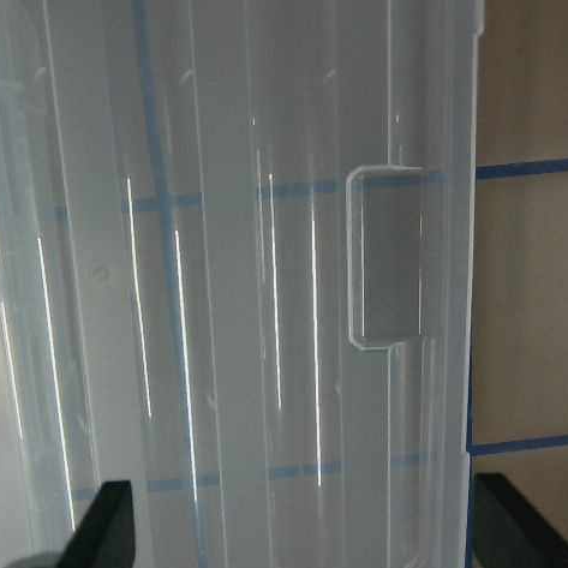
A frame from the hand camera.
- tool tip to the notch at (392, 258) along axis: 0.296 meters
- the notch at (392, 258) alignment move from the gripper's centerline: right 0.093 meters and up 0.053 meters
